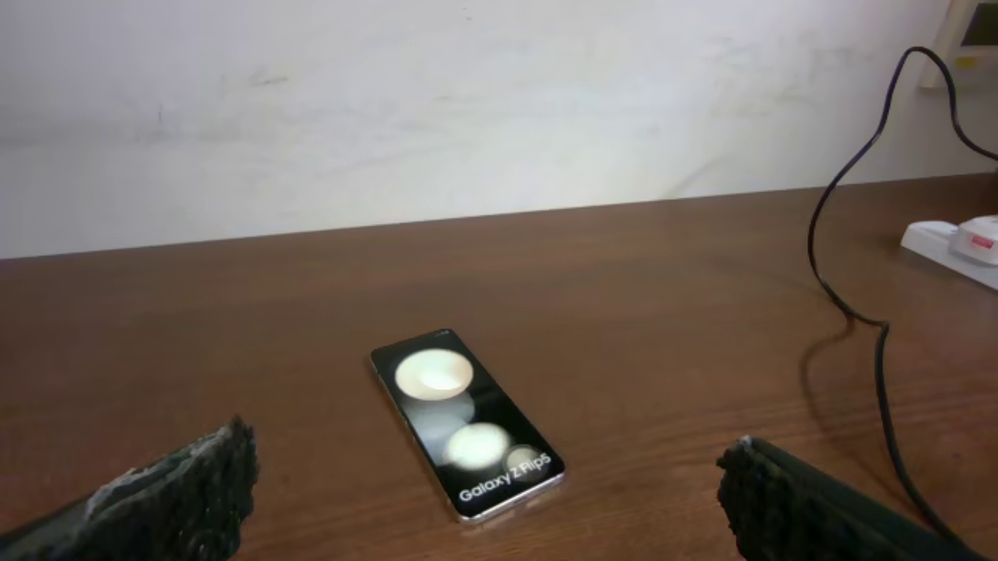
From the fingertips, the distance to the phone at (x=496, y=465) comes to 21.9cm.
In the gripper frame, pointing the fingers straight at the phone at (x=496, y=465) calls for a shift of 0.2cm to the left and 15.8cm down.
